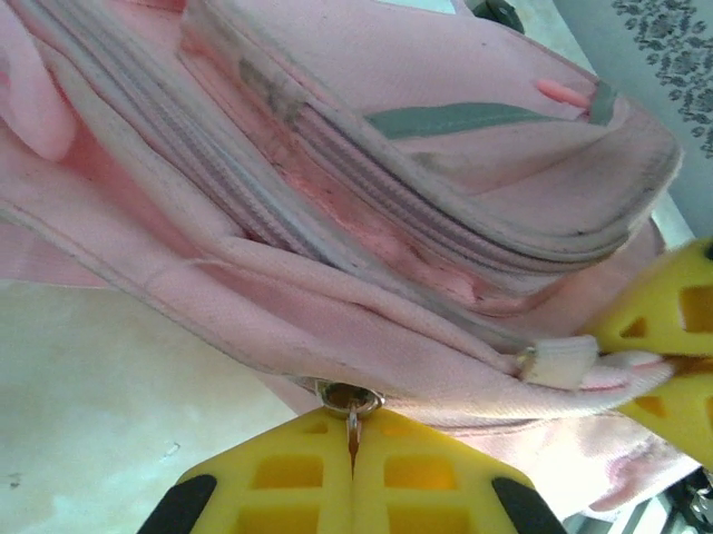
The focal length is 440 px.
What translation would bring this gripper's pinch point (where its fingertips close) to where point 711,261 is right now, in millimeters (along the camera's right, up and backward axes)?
(78, 36, -1)

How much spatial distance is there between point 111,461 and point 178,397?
1.42 inches

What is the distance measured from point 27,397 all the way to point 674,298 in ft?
0.734

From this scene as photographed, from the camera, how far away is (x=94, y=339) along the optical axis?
0.639ft

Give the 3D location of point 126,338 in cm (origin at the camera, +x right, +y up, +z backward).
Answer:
(-10.3, -3.1, -20.2)

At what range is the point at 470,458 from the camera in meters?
0.069

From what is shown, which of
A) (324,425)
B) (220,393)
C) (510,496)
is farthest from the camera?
(220,393)

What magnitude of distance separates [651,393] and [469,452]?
0.194ft

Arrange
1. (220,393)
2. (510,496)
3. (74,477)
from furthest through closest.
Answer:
(220,393), (74,477), (510,496)

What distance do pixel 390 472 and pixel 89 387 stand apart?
0.168m

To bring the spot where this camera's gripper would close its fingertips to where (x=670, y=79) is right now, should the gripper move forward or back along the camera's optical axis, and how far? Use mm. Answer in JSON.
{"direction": "forward", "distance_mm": 505}

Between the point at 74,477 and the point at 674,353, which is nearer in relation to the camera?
the point at 674,353

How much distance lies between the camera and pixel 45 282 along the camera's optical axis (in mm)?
189

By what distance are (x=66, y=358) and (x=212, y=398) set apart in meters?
0.065

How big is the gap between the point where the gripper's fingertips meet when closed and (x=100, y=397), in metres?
0.146

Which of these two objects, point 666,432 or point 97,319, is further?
point 97,319

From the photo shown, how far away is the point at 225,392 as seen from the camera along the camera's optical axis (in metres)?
0.215

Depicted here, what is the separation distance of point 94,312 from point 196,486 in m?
0.167

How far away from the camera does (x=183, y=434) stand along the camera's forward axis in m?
0.200

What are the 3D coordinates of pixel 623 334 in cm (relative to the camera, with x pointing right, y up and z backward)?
(6.8, -1.6, -10.7)

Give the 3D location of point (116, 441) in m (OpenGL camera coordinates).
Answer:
(-0.100, -0.073, -0.186)

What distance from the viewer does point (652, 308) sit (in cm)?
10.1

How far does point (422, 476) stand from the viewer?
0.073 metres

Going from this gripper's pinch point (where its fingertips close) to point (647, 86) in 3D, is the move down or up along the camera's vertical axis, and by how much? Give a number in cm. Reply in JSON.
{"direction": "up", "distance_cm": 29.8}

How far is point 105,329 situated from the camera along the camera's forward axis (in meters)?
0.198

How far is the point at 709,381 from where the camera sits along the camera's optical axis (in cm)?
9.5

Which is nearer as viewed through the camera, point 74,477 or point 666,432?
point 666,432
